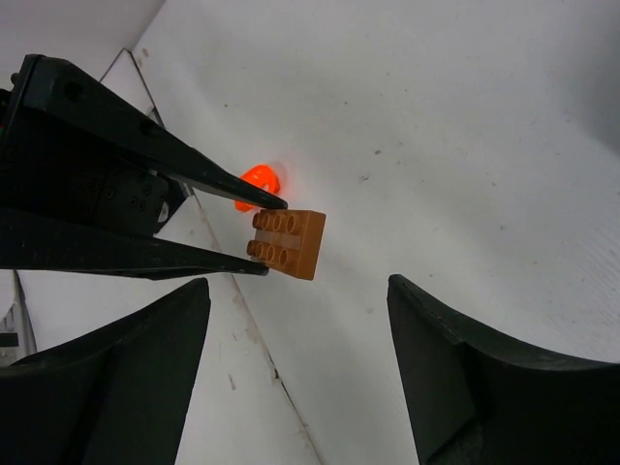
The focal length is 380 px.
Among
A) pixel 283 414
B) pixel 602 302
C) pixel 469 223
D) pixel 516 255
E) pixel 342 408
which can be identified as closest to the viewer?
pixel 602 302

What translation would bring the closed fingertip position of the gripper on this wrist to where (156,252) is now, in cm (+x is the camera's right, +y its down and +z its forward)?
(-6.8, -1.1, 3.1)

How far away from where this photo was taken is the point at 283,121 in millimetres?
431

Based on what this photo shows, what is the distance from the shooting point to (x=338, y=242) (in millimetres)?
359

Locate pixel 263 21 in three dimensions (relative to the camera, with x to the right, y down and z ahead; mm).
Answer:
(-63, -273, 486)

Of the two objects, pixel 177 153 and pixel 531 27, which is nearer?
pixel 177 153

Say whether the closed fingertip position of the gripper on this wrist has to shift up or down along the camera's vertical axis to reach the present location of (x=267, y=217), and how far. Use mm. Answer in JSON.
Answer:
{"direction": "up", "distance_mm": 29}

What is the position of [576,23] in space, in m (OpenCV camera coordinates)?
(0.194, -0.155, 0.277)

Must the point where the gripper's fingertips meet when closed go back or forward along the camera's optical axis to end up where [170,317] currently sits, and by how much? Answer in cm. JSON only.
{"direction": "back", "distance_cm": 4.3}

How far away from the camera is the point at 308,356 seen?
0.35m

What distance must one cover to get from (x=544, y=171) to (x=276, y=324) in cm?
26.6

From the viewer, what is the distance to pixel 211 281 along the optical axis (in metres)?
0.45

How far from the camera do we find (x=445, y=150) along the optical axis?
31.7 centimetres

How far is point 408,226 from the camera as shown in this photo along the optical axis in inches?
12.70

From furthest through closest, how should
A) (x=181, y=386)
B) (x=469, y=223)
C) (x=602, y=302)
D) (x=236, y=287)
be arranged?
(x=236, y=287), (x=469, y=223), (x=602, y=302), (x=181, y=386)

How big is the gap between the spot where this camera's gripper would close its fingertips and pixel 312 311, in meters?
0.22

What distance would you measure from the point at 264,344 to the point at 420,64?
30.5 cm

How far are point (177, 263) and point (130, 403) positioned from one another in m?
0.11

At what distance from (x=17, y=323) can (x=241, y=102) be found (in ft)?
1.99

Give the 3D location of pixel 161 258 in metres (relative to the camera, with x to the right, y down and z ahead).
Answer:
(-0.071, 0.011, 0.181)

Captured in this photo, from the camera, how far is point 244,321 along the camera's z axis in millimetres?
404

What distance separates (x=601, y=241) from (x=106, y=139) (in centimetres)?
29.1

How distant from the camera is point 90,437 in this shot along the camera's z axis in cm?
6.9

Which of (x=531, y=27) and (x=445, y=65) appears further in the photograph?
(x=445, y=65)

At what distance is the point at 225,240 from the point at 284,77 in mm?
202

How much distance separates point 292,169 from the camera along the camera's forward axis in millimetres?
409
